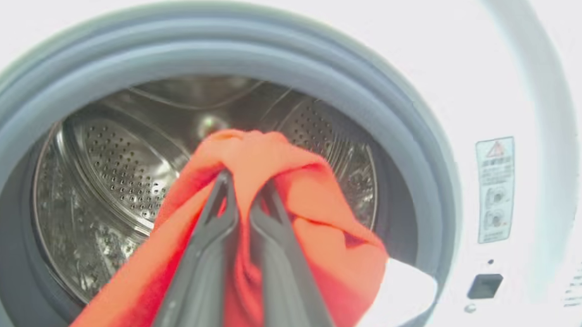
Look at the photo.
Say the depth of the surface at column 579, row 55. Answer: The depth is 17.3 cm.
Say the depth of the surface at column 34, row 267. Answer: The depth is 23.1 cm.
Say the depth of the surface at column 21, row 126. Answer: The depth is 14.2 cm.
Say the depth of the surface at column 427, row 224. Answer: The depth is 21.8 cm.
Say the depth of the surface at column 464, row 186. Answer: The depth is 21.4 cm.
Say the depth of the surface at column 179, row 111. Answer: The depth is 51.7 cm.
